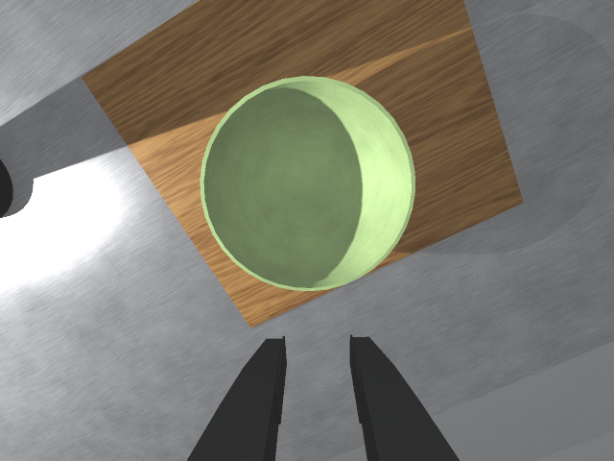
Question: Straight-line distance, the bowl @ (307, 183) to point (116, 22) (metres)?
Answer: 0.213 meters

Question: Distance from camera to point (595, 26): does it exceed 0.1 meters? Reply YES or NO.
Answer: YES

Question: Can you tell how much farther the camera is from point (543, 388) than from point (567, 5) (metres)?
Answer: 1.238 meters

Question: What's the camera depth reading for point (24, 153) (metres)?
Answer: 0.275 meters

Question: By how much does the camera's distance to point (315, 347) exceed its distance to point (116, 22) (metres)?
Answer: 0.100 meters

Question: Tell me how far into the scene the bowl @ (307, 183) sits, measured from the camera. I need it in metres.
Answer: 0.278 meters

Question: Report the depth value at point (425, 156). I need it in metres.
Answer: 0.275 meters

